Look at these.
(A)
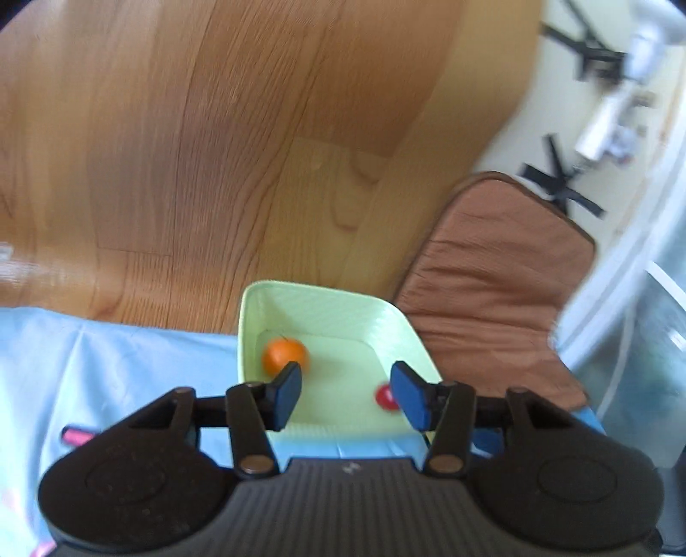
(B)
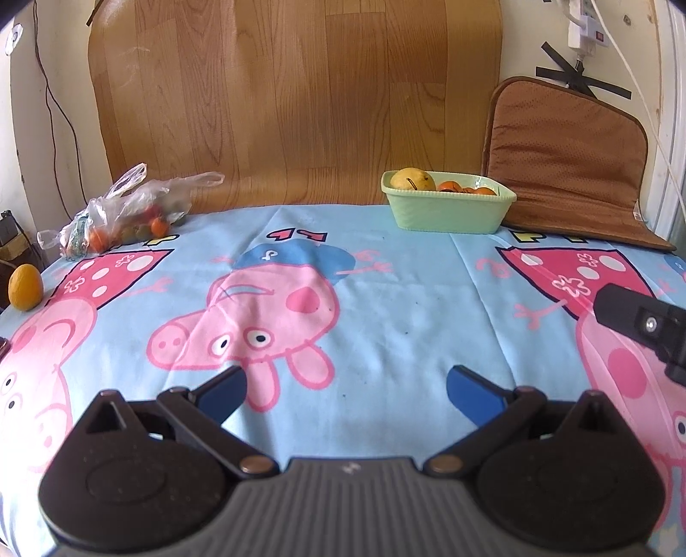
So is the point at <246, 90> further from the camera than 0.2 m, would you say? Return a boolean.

true

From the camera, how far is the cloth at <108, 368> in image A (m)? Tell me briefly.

Close to 0.197 m.

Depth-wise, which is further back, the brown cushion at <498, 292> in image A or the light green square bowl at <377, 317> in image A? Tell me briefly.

The brown cushion lies farther out.

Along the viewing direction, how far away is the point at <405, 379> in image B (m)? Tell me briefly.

I'd estimate 0.189 m.

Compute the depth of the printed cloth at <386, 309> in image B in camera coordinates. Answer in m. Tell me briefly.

Close to 0.249 m.

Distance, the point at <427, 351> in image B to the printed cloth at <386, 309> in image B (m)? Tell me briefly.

0.055 m

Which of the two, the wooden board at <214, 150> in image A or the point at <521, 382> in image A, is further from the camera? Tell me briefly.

The point at <521, 382> in image A, by depth.

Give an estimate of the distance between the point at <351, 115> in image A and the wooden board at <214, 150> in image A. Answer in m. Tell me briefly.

~0.116 m

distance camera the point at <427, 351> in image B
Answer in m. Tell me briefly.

The camera is 0.207 m from the point at <427, 351> in image B.

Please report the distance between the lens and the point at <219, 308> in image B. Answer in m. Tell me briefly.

Its depth is about 0.255 m.

